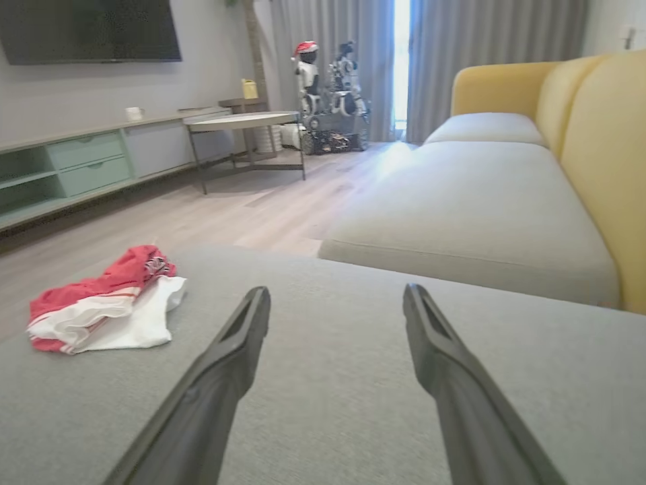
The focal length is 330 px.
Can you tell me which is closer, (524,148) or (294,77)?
(524,148)

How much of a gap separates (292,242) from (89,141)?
1419 mm

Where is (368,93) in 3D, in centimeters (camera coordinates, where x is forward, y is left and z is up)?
(370.6, -49.5, 160.5)

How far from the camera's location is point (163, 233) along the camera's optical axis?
178.7 centimetres

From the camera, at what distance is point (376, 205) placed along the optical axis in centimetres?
80.7

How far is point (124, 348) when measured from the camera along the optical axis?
376mm

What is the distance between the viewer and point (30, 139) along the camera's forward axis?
173.5 centimetres

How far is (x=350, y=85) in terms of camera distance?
11.161 feet

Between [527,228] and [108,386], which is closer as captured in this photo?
[108,386]

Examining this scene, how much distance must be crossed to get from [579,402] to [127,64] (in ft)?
10.123

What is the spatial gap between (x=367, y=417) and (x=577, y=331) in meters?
0.251

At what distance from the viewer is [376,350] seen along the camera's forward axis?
1.070 feet

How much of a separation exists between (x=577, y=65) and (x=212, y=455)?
1.993 meters

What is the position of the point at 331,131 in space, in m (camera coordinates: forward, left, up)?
(3.495, -0.088, 1.138)

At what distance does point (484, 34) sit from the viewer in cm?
311.1

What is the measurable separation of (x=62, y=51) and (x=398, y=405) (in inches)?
107.92

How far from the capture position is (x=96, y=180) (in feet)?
6.654

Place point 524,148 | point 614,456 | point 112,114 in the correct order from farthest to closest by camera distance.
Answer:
point 112,114, point 524,148, point 614,456

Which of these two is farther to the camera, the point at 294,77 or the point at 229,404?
the point at 294,77

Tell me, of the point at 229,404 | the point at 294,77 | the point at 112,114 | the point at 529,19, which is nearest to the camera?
the point at 229,404

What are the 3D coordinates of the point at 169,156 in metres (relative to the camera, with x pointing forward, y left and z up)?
(2.487, 1.116, 0.622)

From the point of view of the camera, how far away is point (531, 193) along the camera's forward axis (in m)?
0.797

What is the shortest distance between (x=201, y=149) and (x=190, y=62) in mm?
883
